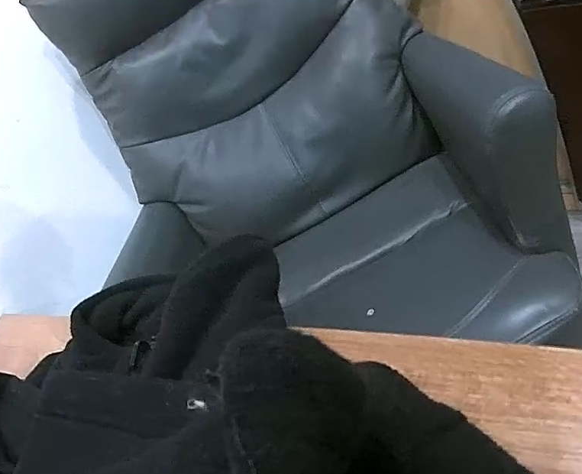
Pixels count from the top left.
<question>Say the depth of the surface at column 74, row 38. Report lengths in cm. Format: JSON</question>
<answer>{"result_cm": 79.3}</answer>
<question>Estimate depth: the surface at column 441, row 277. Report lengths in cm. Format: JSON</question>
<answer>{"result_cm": 62.6}</answer>
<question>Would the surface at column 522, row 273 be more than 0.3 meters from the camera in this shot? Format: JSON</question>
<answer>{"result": true}</answer>
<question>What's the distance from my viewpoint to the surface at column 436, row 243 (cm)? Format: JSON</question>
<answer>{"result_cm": 67.8}</answer>
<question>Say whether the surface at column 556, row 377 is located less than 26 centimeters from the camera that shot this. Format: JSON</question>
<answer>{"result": true}</answer>
